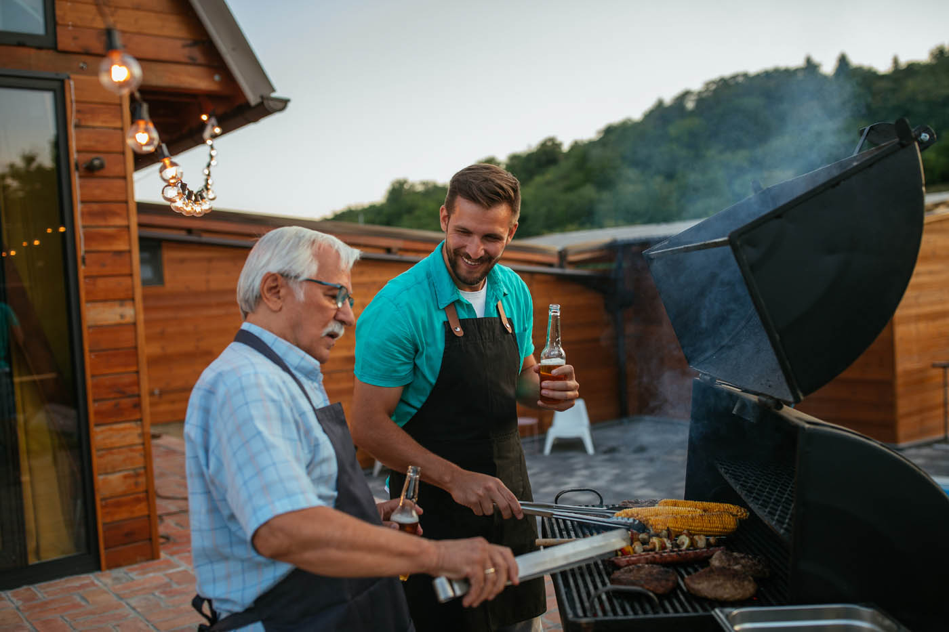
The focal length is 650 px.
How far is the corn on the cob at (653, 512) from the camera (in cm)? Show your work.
Edge pixels: (615, 515), (702, 510)
Actual size ≈ 30.6 cm
Size in pixels = √((702 − 615)² + (515 − 510)²) = 87 px
Distance from the camera = focal length × actual size ÷ size in pixels = 650 × 30.6 ÷ 87 = 228.6 cm
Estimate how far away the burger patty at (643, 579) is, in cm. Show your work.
Edge pixels: (614, 571), (677, 586)
Actual size ≈ 18.7 cm
Size in pixels = √((677 − 614)² + (586 − 571)²) = 65 px
Distance from the camera = focal length × actual size ÷ size in pixels = 650 × 18.7 ÷ 65 = 187.0 cm
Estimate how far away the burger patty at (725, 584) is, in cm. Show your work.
Edge pixels: (683, 580), (757, 589)
Actual size ≈ 20.3 cm
Size in pixels = √((757 − 683)² + (589 − 580)²) = 75 px
Distance from the camera = focal length × actual size ÷ size in pixels = 650 × 20.3 ÷ 75 = 175.9 cm
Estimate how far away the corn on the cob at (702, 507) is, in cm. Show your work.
Edge pixels: (659, 500), (748, 514)
Actual size ≈ 32.3 cm
Size in pixels = √((748 − 659)² + (514 − 500)²) = 90 px
Distance from the camera = focal length × actual size ÷ size in pixels = 650 × 32.3 ÷ 90 = 233.3 cm
